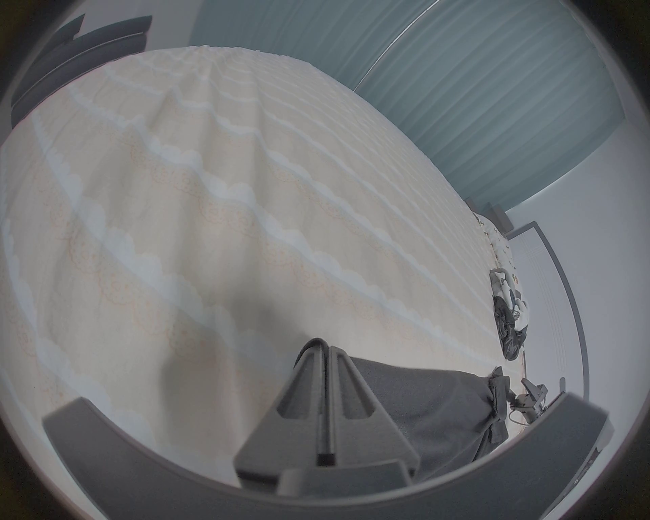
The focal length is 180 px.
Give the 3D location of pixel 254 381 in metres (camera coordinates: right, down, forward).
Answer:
(-0.038, 0.066, 0.079)

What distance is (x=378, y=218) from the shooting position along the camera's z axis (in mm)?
213

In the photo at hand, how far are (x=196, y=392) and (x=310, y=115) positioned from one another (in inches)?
14.72

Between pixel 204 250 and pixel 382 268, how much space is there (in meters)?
0.157

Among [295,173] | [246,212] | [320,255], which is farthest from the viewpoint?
[295,173]

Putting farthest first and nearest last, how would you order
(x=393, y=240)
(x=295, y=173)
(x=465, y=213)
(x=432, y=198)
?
(x=465, y=213), (x=432, y=198), (x=393, y=240), (x=295, y=173)

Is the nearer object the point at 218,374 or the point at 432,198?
the point at 218,374

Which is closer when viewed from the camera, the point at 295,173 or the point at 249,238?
the point at 249,238

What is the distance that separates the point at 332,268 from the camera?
0.463 feet

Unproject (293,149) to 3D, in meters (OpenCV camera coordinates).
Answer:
(-0.035, -0.128, 0.181)

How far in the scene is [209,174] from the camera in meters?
0.112

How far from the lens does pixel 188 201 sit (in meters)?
0.096

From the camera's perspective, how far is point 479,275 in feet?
1.417

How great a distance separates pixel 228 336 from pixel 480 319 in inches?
18.75

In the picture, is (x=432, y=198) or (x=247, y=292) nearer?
(x=247, y=292)

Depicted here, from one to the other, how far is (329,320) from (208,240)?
0.096m

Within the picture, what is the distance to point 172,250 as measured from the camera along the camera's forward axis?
82 millimetres

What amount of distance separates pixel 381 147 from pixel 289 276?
419 mm

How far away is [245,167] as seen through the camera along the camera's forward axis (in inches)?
5.06

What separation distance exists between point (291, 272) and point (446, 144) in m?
1.584

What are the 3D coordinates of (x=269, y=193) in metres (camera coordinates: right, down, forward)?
(-0.046, -0.055, 0.137)

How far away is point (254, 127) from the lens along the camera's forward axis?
15.2 cm

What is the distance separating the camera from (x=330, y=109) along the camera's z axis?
32.8cm
